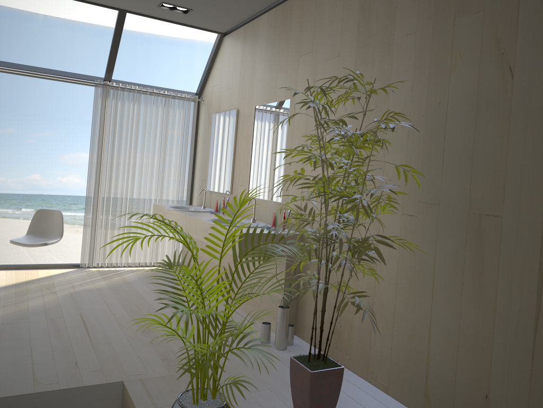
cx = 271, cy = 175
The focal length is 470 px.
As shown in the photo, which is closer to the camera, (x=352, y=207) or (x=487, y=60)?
(x=352, y=207)

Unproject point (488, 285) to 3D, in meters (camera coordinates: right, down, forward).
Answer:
(1.01, 0.51, 2.17)

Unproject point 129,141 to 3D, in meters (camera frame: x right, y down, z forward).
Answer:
(-1.64, -0.39, 5.40)

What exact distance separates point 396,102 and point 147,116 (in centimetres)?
347

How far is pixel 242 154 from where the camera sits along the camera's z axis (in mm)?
4658

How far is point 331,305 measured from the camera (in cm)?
321

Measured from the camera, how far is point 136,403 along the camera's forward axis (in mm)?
2355

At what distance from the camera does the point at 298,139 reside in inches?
147

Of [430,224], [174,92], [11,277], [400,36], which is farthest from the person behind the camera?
[174,92]

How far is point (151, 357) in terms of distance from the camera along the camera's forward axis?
2946 mm

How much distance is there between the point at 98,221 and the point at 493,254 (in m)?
4.30

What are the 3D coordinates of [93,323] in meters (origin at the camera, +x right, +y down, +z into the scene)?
(-1.32, 1.09, 3.47)

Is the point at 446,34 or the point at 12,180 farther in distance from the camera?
the point at 12,180

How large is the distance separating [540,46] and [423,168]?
32.2 inches

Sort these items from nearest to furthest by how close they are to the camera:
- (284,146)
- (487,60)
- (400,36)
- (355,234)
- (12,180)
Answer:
1. (487,60)
2. (400,36)
3. (355,234)
4. (284,146)
5. (12,180)

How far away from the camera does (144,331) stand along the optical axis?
3391 millimetres

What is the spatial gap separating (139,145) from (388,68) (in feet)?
11.3

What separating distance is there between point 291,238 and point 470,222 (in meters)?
1.51

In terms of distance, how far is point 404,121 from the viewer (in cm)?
272

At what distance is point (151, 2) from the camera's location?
14.7 ft

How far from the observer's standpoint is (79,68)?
14608 mm

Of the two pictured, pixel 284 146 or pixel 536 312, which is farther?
pixel 284 146

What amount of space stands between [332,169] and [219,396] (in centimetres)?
114
